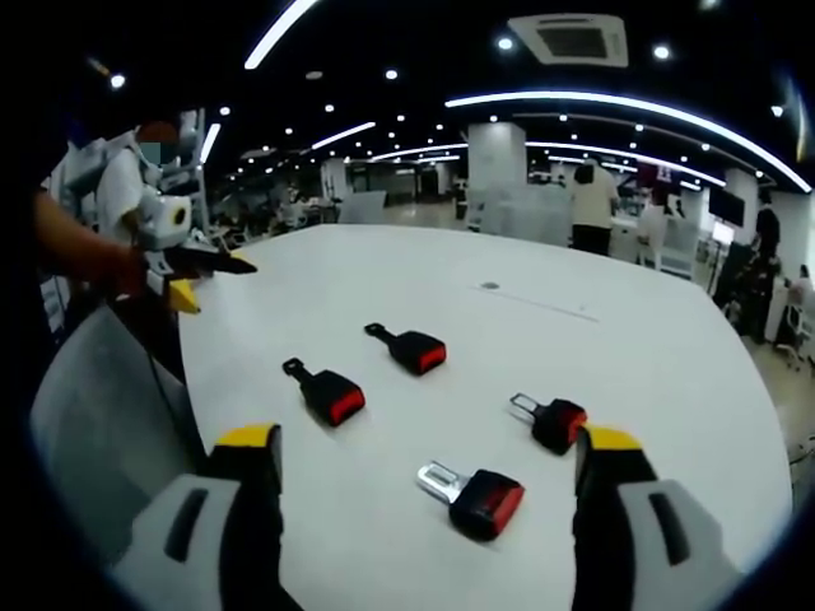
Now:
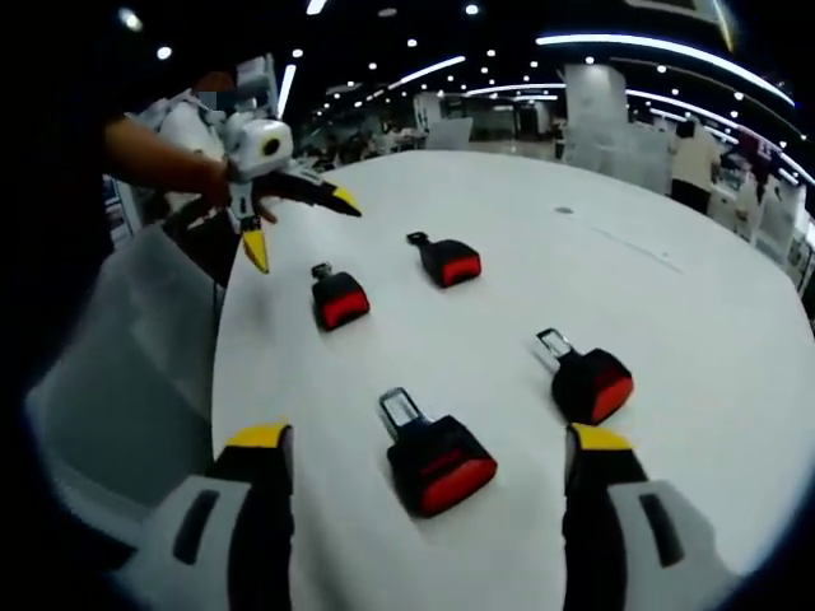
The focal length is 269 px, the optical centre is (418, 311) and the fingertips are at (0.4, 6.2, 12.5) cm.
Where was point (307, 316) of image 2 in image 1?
[303, 414]
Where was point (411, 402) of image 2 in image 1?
[446, 468]
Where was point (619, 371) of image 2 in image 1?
[575, 410]
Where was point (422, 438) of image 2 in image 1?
[470, 487]
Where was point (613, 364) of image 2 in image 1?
[569, 407]
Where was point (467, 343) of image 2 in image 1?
[458, 417]
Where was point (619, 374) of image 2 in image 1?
[577, 413]
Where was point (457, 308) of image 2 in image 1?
[436, 391]
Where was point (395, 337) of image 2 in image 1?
[394, 424]
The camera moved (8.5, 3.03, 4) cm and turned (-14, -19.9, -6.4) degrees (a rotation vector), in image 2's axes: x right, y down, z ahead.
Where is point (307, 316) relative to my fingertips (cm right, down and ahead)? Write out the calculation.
In image 1: (303, 414)
Lens distortion: too large to triangulate
Depth by eye ≈ 28.2 cm
Right of the camera ≈ -12.3 cm
Down from the camera ≈ 0.5 cm
From the fingertips = (right, down, depth) − fingertips = (-12.3, 0.5, 28.2) − (0.4, 6.2, 12.5) = (-12.7, -5.7, 15.7) cm
Would closing now pinch that exact spot? no
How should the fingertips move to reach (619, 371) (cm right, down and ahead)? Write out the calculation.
In image 1: (575, 410)
Lens distortion: large, but it has little effect on this depth
With the camera's turn undone = (575, 410) rotated by (14, 19.9, 6.4) degrees = (705, 385)
Disparity in x = 705 − 619 = 86 px
Pixels from centre = 705 − 418 = 287 px
Depth = (focal length × move right − pixels from centre × move ahead) ÷ disparity = (269 × 8.5 − 287 × 4) ÷ 86 = (2286.5 − 1148) ÷ 86 = 1138.5 ÷ 86 = 13.2 cm
Right of the camera ≈ 12.7 cm
Down from the camera ≈ 3.8 cm
From the fingertips = (right, down, depth) − fingertips = (12.7, 3.8, 13.2) − (0.4, 6.2, 12.5) = (12.3, -2.4, 0.7) cm
Would closing now pinch that exact spot? no
